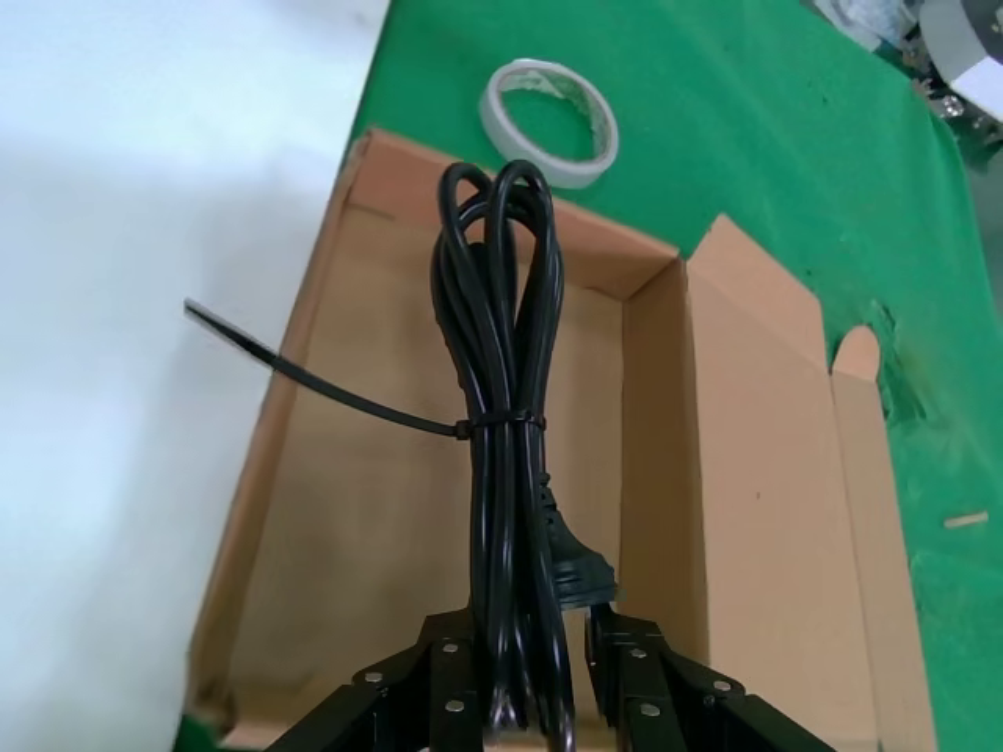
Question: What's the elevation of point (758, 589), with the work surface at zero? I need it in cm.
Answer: It's 3.5cm up.

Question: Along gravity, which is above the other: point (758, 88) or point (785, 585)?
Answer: It's point (785, 585).

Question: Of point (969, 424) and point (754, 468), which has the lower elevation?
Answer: It's point (969, 424).

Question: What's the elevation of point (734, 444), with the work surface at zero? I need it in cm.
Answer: Its height is 3.8cm.

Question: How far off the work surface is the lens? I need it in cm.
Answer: It's 26.2cm up.

